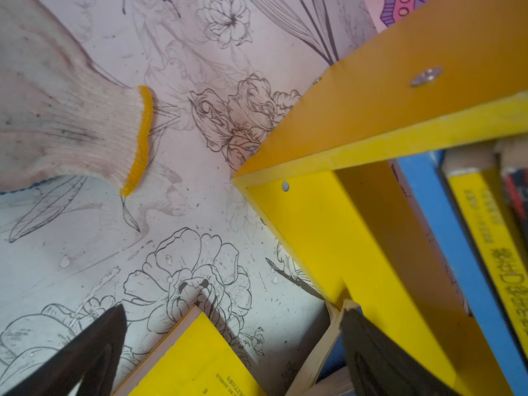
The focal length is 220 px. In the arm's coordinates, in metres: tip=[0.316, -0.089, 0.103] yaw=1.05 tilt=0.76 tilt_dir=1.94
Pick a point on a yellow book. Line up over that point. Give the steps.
Yellow book: at (471, 170)
Where the gripper would land: (173, 273)
Error right in the picture ≈ 0.058 m
Error up in the picture ≈ 0.055 m
Picture right, in the arm's axes = (cos(yaw), sin(yaw)) = (cos(1.05), sin(1.05)) = (0.498, 0.867)
Picture up, in the arm's axes = (-sin(yaw), cos(yaw)) = (-0.867, 0.498)
Move = error right × picture right + error up × picture up = 0.058 × (0.498, 0.867) + 0.055 × (-0.867, 0.498) = (-0.019, 0.078) m
New position = tip + move = (0.316, -0.089) + (-0.019, 0.078) = (0.297, -0.011) m
Distance to move = √((-0.019)² + 0.078²) = 0.080 m
Already lined up (within 0.02 m)? 0.080 ≥ 0.02, so no
